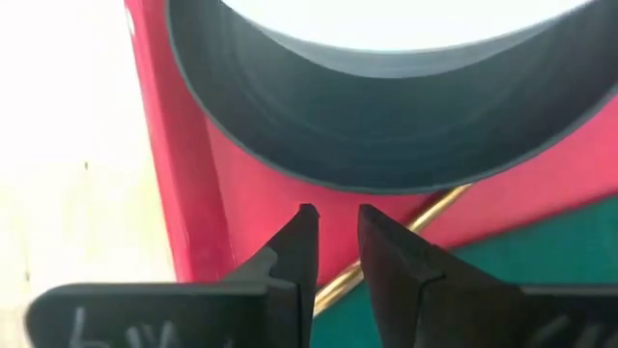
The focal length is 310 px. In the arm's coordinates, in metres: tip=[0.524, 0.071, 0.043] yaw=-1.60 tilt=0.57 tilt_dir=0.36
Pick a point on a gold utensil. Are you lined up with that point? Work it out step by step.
Gold utensil: at (347, 281)
Spot straight below the gripper: (352, 227)
Offset right in the image: about -0.002 m
Offset up in the image: about -0.025 m
Image right, in the arm's axes = (cos(yaw), sin(yaw)) = (cos(-1.60), sin(-1.60)) = (-0.029, -1.000)
Image up, in the arm's axes = (-sin(yaw), cos(yaw)) = (1.000, -0.029)
Move = offset right * image right + offset up * image up = -0.002 * (-0.029, -1.000) + (-0.025) * (1.000, -0.029) = (-0.025, 0.003) m
Target = tip + move = (0.524, 0.071) + (-0.025, 0.003) = (0.499, 0.074) m
Length of the move = sqrt((-0.025)^2 + 0.003^2) = 0.025 m
Lined up (within 0.02 m)? 0.025 >= 0.02, so no
